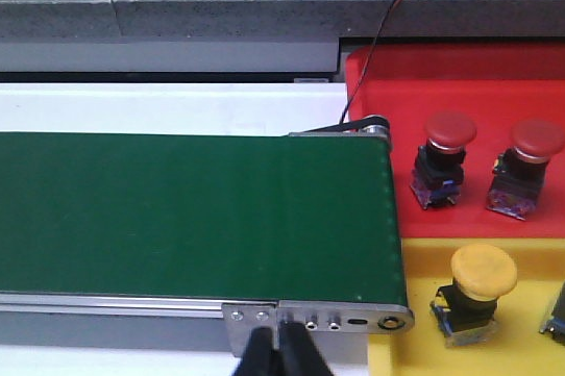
Is the yellow button at pixel (x=484, y=271) wider than what fits between fingers that open to 53 millimetres?
no
If the red tray at pixel (x=502, y=83) is the reference, is the yellow button at pixel (x=484, y=271) farther from the camera or closer?
closer
Is the red mushroom-cap button at pixel (x=449, y=128) small enough across to fit between gripper fingers set to 70 millimetres?
yes
On screen, is the yellow button at pixel (x=484, y=271) positioned down or up compared with the red mushroom-cap button at pixel (x=449, y=128)?
down
If the red tray at pixel (x=502, y=83) had to go to where the red mushroom-cap button at pixel (x=449, y=128) is, what would the move be in the camera's left/right, up/down and forward/back directions? Use millimeters.
left 107 / down 75 / back 153
